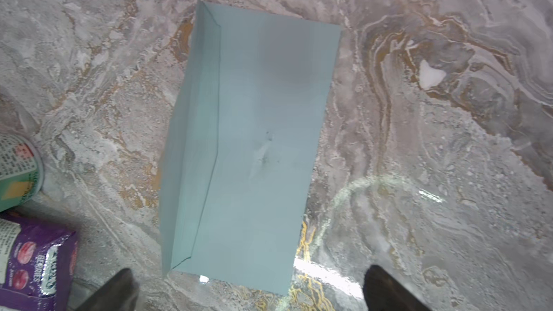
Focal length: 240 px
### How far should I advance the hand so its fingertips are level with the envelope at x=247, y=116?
124 mm

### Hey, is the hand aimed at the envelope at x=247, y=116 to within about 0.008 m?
no

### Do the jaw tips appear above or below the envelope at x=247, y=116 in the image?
below

